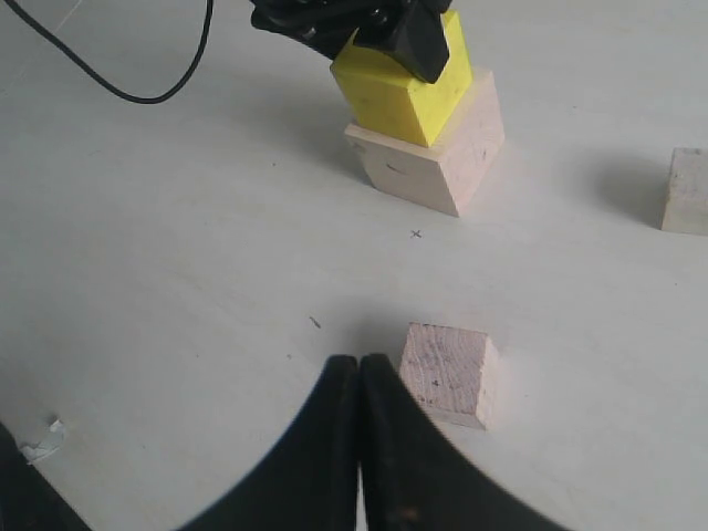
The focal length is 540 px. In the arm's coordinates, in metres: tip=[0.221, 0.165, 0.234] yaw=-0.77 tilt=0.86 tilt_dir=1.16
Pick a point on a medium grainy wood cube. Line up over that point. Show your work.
Medium grainy wood cube: pixel (450, 364)
Spot straight below the gripper: (506, 463)
Error right in the image ≈ -0.020 m
Error up in the image ≈ 0.051 m
Image right, in the arm's axes = (cos(yaw), sin(yaw)) = (cos(-0.77), sin(-0.77)) = (0.718, -0.696)
Image up, in the arm's axes = (-sin(yaw), cos(yaw)) = (0.696, 0.718)
Move = error right · image right + error up · image up = -0.020 · (0.718, -0.696) + 0.051 · (0.696, 0.718) = (0.021, 0.051) m
Goal = tip + move = (0.221, 0.165) + (0.021, 0.051) = (0.242, 0.216) m
Length of the move = √(0.021² + 0.051²) = 0.055 m
Lined up before the move (within 0.02 m)? 0.055 ≥ 0.02, so no
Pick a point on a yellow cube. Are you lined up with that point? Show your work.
Yellow cube: pixel (404, 107)
Spot straight below the gripper: (506, 463)
Error right in the image ≈ -0.026 m
Error up in the image ≈ 0.198 m
Image right, in the arm's axes = (cos(yaw), sin(yaw)) = (cos(-0.77), sin(-0.77)) = (0.718, -0.696)
Image up, in the arm's axes = (-sin(yaw), cos(yaw)) = (0.696, 0.718)
Move = error right · image right + error up · image up = -0.026 · (0.718, -0.696) + 0.198 · (0.696, 0.718) = (0.119, 0.160) m
Goal = tip + move = (0.221, 0.165) + (0.119, 0.160) = (0.340, 0.325) m
Length of the move = √(0.119² + 0.160²) = 0.199 m
Lined up (within 0.02 m)? 0.199 ≥ 0.02, so no
